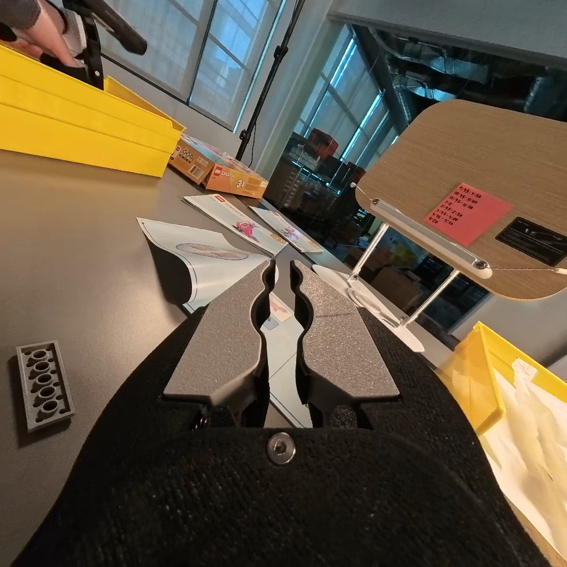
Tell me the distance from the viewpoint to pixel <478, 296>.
About 3.54 meters
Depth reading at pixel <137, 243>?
About 0.26 meters
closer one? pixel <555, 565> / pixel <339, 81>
Pixel <555, 565>
